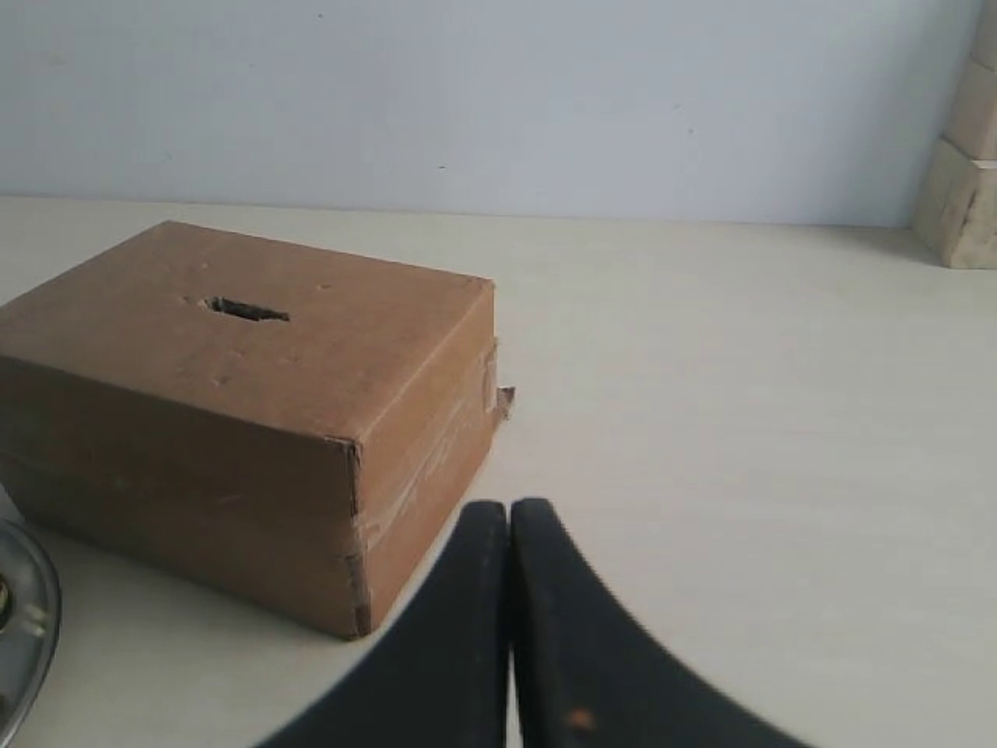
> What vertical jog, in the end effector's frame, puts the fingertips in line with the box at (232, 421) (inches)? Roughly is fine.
down: 2 inches
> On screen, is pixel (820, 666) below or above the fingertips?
below
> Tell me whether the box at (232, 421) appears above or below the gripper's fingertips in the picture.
above
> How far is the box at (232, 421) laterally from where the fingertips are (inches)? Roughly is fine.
left: 4 inches
